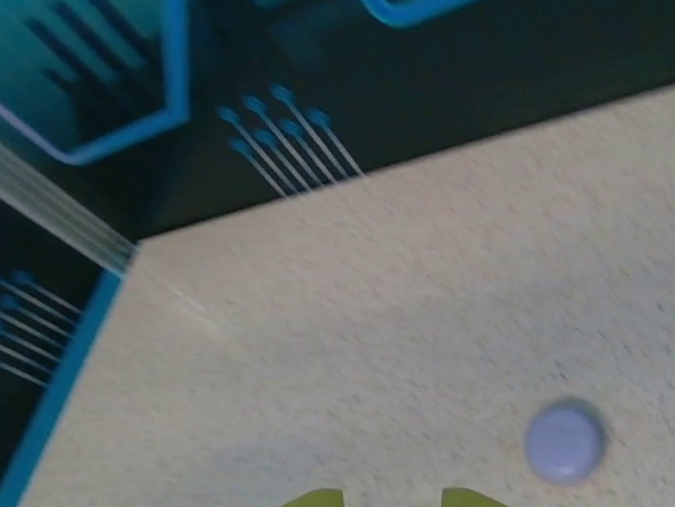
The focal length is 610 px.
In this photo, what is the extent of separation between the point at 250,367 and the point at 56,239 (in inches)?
16.82

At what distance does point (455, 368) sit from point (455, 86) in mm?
265

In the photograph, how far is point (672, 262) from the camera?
1.350 feet

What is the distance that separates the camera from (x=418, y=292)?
533mm

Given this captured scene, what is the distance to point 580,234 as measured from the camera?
47.1cm

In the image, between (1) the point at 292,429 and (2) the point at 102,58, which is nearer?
(1) the point at 292,429

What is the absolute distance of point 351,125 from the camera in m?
0.637

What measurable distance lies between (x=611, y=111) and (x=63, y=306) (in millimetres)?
730

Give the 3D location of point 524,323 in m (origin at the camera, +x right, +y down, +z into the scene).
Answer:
(0.142, 0.053, 0.452)

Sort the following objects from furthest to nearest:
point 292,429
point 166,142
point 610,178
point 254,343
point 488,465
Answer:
point 166,142
point 254,343
point 292,429
point 610,178
point 488,465

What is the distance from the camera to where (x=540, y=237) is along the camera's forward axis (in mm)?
492

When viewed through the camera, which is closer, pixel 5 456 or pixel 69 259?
pixel 5 456

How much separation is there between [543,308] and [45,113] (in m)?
0.602

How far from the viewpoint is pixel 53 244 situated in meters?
0.872

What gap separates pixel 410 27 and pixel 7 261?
0.599m

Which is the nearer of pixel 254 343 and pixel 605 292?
pixel 605 292

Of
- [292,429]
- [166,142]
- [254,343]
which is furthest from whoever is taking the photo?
[166,142]

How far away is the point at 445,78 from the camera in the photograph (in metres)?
0.564

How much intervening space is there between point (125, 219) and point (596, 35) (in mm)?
650

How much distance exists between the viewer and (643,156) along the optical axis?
1.576 feet

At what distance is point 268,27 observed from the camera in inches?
22.41

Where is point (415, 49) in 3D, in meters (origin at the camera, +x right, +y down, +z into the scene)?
(0.070, -0.180, 0.549)

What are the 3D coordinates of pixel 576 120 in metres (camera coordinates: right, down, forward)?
(0.217, -0.121, 0.548)
